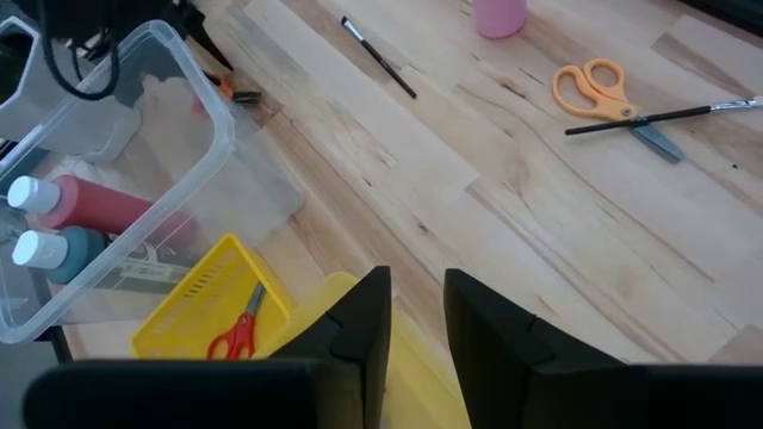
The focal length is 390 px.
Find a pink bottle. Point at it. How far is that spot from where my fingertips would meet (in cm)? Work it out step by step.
Where the fingertips would meet: at (419, 282), depth ~ 10.9 cm
Pink bottle: at (498, 24), depth ~ 37.3 cm
Ahead = object depth - fingertip depth = 37.3 - 10.9 = 26.4 cm
Right of the fingertips ~ 10.3 cm
Down from the fingertips ~ -20.4 cm
Distance = sqrt(ahead**2 + right**2 + down**2) = sqrt(26.4**2 + 10.3**2 + (-20.4)**2) = 34.9 cm
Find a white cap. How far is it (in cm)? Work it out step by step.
Location: (41, 249)
Opposite edges: (37, 267), (43, 232)
Size in the image = sqrt((43 - 37)**2 + (267 - 232)**2) = 36 px
Physical size ~ 2.8 cm
Depth = focal length * physical size / size in the image = 390 * 2.8 / 36 = 30.3 cm
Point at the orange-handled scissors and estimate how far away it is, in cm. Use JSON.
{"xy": [613, 107], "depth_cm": 33.0}
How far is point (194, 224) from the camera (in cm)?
33.9
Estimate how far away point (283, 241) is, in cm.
41.5
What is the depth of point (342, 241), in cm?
39.0
